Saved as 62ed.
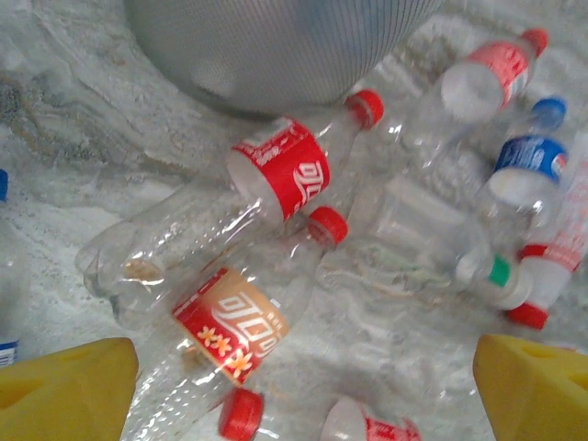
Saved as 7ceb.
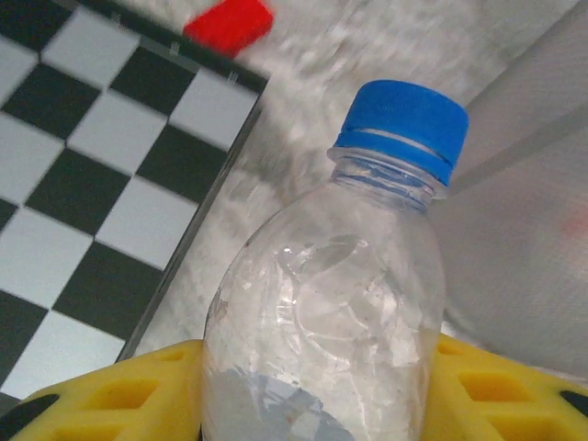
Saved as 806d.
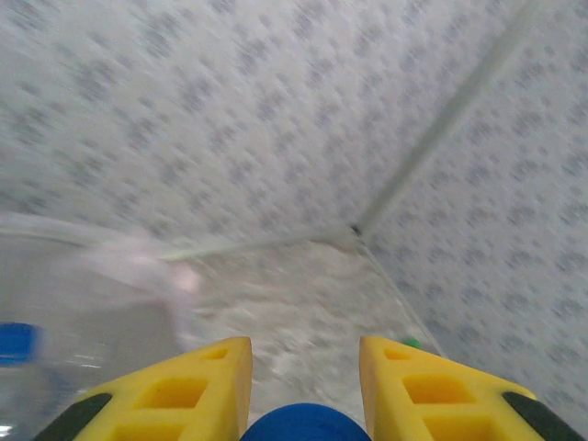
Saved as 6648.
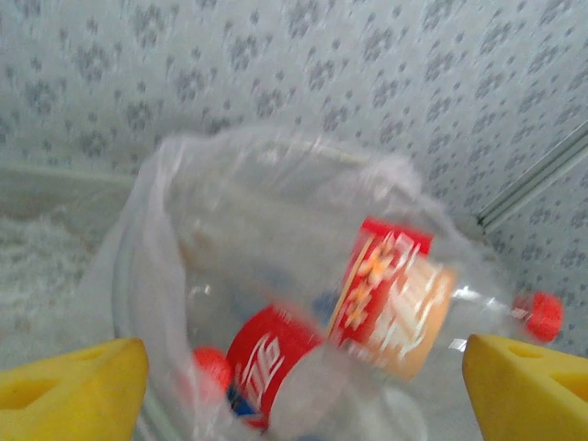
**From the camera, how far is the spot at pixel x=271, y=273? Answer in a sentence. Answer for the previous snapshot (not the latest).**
The distance between the lens and the spot at pixel x=271, y=273 is 70.5 centimetres.

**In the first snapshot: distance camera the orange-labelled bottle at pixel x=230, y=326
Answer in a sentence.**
The distance between the lens and the orange-labelled bottle at pixel x=230, y=326 is 20.2 centimetres.

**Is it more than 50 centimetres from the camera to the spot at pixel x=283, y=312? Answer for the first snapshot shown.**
no

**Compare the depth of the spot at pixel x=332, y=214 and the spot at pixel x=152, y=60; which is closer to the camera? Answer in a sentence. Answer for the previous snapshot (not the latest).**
Depth-wise, of the spot at pixel x=332, y=214 and the spot at pixel x=152, y=60, the nearer is the spot at pixel x=152, y=60.

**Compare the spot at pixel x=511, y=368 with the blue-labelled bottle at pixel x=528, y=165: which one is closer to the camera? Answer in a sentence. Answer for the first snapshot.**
Out of the spot at pixel x=511, y=368 and the blue-labelled bottle at pixel x=528, y=165, closest to the camera is the spot at pixel x=511, y=368.

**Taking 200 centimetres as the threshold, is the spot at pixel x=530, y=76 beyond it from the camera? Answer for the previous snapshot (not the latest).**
no

